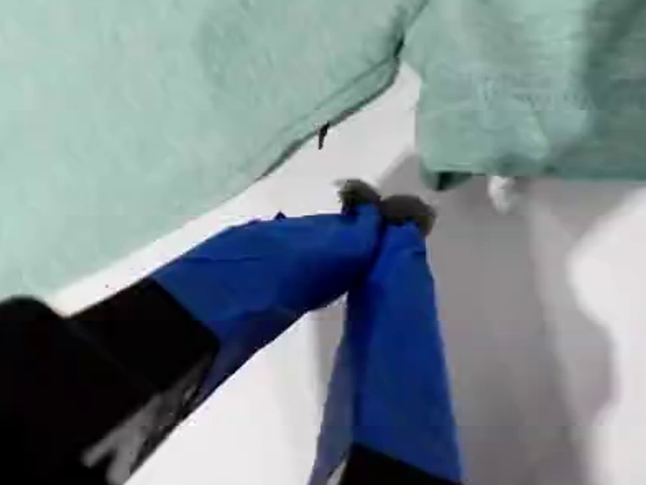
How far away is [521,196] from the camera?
195mm

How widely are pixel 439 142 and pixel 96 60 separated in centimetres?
11.8

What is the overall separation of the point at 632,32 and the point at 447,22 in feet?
0.134

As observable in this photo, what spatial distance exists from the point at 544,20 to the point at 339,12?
5.5cm

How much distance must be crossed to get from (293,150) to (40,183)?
0.094 metres

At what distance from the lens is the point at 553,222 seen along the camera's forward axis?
0.630 ft

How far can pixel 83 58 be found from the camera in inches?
9.88

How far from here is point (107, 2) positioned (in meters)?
0.244

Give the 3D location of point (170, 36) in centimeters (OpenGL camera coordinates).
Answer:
(-4.3, 5.9, -23.5)

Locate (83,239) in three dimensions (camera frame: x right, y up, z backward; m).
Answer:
(-0.076, 0.001, -0.262)

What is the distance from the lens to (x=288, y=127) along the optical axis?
22.0 centimetres

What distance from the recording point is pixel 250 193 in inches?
9.09

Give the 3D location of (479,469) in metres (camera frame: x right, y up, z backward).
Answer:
(0.041, -0.060, -0.208)

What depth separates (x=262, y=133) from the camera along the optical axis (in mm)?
225

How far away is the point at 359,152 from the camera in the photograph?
0.214 metres

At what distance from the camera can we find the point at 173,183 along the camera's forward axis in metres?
0.243

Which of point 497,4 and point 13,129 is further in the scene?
point 13,129

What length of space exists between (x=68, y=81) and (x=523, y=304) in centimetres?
15.4

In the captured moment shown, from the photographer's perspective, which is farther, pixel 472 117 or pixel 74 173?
pixel 74 173

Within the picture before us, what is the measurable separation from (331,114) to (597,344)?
89 millimetres

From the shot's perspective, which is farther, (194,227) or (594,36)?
(194,227)
